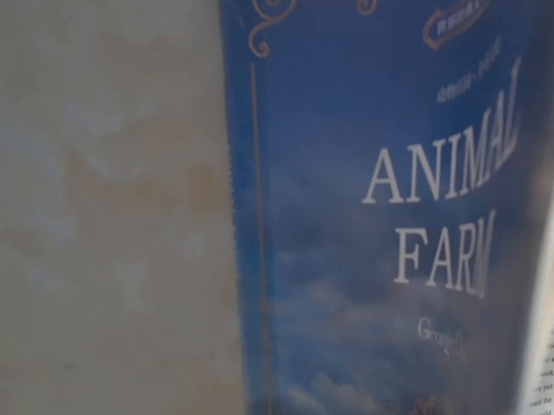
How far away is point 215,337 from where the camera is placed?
13.1cm

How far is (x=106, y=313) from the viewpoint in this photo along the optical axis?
0.406 ft

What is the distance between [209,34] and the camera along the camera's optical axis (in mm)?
126

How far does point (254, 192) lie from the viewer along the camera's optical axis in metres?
0.128

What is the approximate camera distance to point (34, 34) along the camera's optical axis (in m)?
0.118

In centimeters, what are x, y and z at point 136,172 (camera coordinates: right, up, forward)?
(-3.1, 0.7, 12.4)

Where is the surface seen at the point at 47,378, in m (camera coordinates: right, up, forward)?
(-0.051, -0.039, 0.122)

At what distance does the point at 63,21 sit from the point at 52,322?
63 millimetres

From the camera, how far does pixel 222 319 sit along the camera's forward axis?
131 mm

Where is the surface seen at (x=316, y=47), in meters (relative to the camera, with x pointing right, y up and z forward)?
(0.012, 0.039, 0.121)

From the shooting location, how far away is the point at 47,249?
4.74 inches

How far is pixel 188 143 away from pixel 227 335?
0.163 feet

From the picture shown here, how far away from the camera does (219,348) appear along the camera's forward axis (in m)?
0.131

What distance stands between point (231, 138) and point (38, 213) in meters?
0.045

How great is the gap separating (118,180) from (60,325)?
34 mm

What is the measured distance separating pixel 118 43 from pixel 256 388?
9.0 cm

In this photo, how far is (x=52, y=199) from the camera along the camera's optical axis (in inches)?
4.74

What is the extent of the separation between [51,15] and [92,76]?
13 mm
